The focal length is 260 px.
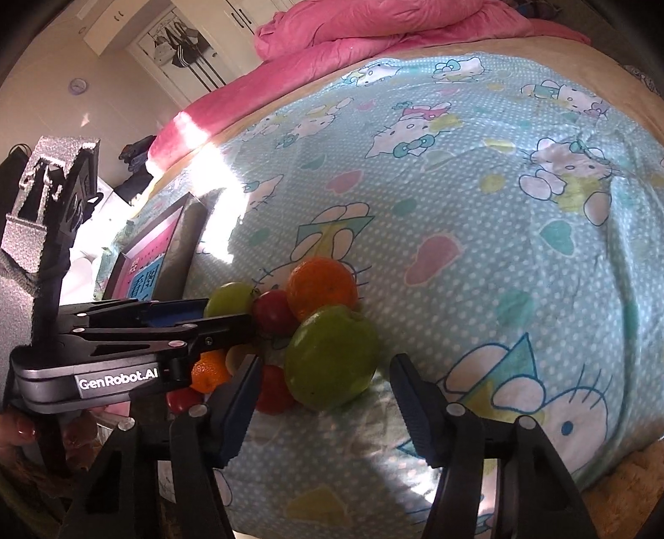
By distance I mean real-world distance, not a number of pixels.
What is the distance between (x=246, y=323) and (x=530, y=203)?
0.20 metres

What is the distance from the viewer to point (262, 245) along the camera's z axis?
0.23 m

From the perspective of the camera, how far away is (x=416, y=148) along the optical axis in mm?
206

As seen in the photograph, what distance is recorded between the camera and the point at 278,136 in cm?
37.4

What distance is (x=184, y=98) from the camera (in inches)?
93.76

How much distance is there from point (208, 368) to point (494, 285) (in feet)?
0.59

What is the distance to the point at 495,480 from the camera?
65mm

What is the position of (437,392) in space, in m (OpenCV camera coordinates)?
(0.037, 0.042, 0.078)

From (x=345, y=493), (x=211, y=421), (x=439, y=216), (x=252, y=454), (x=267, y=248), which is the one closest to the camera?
(x=211, y=421)

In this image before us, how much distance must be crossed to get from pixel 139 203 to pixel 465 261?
0.97 meters

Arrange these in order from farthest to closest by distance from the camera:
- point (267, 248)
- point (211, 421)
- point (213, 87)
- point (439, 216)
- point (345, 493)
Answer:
point (213, 87)
point (267, 248)
point (439, 216)
point (345, 493)
point (211, 421)

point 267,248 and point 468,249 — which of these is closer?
point 468,249

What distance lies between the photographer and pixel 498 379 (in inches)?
3.46

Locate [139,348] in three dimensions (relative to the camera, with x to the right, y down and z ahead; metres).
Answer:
(-0.080, 0.031, 0.082)

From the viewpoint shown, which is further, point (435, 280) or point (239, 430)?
point (435, 280)

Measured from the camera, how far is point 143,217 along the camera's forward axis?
1.706 feet

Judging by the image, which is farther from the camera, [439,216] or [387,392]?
[439,216]

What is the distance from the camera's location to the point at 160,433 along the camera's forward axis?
0.06 m

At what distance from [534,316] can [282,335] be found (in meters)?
0.15

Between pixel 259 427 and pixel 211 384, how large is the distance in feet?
0.16

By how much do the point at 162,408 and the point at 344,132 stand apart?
35.3cm

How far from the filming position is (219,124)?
2.107ft

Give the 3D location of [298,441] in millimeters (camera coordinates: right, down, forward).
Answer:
(-18, 91, 115)
